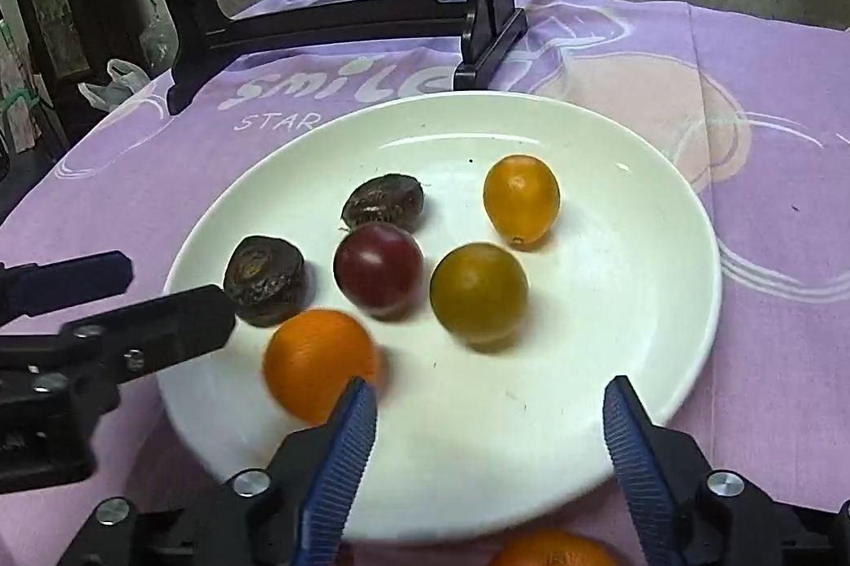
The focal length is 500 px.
If the image is read out row by row starting from the top, is the yellow tomato at x=522, y=199 reached after the blurred orange fruit at x=320, y=363?
(A) yes
(B) no
Answer: B
Sweeping across the picture rightward, which of the blurred orange fruit at x=320, y=363 or the yellow tomato at x=522, y=199 gets touched last?
(A) the yellow tomato
(B) the blurred orange fruit
Answer: A
Which direction, left or right from the camera's perspective, does the dark red tomato at x=379, y=270 travel if someone pushes it directly toward the yellow tomato at x=522, y=199?
(A) left
(B) right
Answer: B
In a copy of this image mirrored top-to-bottom, is the blurred orange fruit at x=320, y=363 to the right or left of the green-orange tomato at x=479, y=292?
(A) right
(B) left
Answer: B
